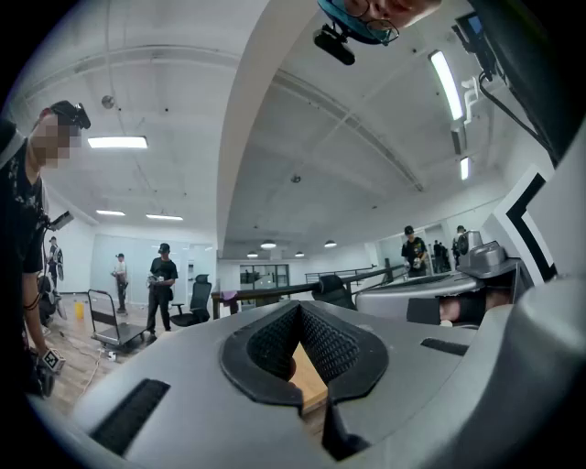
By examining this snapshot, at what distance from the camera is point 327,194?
3.865m

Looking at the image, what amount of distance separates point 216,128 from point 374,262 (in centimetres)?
661.1

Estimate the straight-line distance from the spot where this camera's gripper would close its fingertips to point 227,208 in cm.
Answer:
229.0

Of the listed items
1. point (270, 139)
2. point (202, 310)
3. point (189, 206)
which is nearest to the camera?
point (202, 310)

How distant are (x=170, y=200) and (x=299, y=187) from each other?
3.931 meters

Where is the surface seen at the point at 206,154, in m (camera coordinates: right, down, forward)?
(-1.865, -1.667, 2.342)

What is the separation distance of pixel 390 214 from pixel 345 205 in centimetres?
193.4

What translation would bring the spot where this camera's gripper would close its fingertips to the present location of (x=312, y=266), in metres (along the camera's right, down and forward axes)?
(0.816, 1.514, 6.443)

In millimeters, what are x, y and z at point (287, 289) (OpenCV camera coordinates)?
(-80, 566, 1353)

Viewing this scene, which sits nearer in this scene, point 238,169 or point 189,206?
point 238,169

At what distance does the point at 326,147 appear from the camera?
242.4 centimetres

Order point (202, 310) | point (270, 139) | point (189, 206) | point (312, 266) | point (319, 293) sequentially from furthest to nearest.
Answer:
point (312, 266), point (189, 206), point (270, 139), point (202, 310), point (319, 293)

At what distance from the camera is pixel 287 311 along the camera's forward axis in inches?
3.55

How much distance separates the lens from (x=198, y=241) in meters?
4.466

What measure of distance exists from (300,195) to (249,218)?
1.950 meters

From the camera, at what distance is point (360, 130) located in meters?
1.909

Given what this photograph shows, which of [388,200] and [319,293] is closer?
[319,293]

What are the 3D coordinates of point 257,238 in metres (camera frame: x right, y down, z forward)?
(-1.714, 0.211, 6.070)

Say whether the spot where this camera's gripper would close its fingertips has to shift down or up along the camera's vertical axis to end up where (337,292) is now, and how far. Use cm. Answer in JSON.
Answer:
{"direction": "down", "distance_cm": 56.7}

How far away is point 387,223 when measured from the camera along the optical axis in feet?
15.315

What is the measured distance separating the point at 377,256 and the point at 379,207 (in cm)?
205.8

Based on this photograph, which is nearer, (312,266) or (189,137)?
(189,137)

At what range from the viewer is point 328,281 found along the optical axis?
1347 mm

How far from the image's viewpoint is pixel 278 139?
2.201 m

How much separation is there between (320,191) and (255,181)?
5.790ft

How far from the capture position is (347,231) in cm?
583.7

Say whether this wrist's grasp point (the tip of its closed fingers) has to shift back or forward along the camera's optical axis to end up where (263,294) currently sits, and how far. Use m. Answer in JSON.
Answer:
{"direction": "forward", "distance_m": 1.085}
